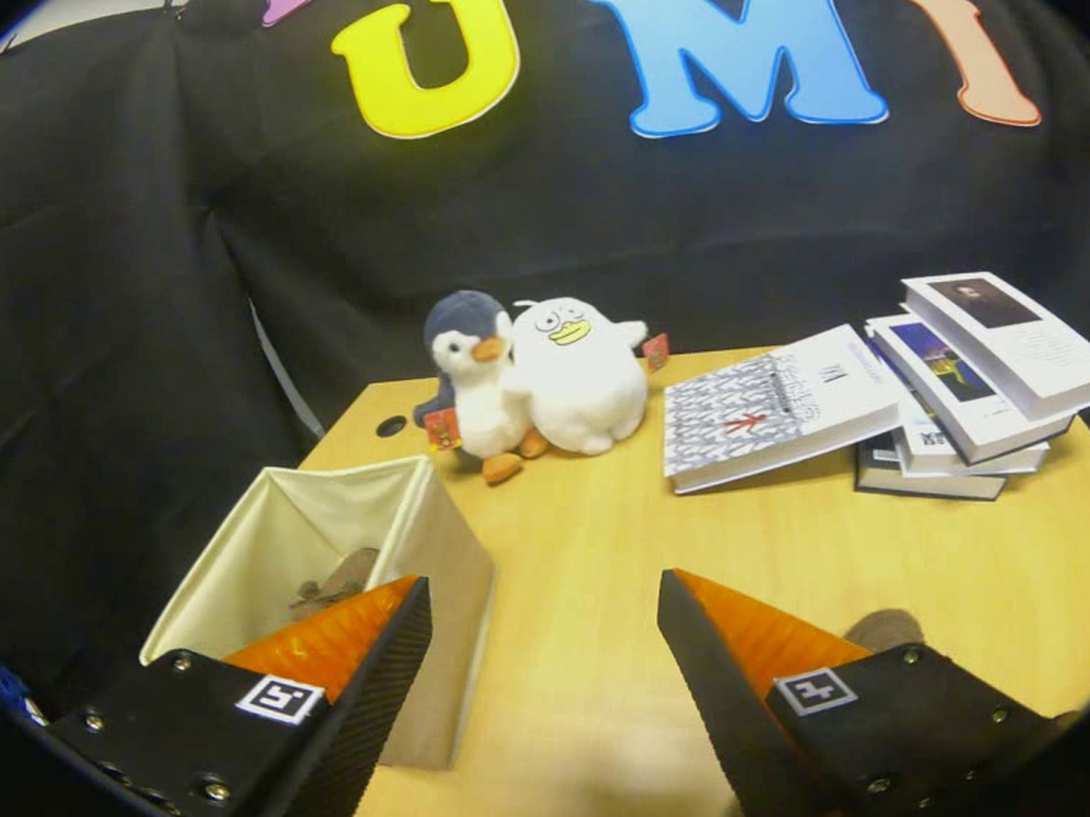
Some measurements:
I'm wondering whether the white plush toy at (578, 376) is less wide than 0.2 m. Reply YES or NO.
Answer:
YES
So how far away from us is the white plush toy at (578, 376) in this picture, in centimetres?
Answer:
The camera sees the white plush toy at (578, 376) at a depth of 51.3 cm.
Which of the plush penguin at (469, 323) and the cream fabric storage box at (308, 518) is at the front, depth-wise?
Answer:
Between the cream fabric storage box at (308, 518) and the plush penguin at (469, 323), the nearer to the camera turns out to be the cream fabric storage box.
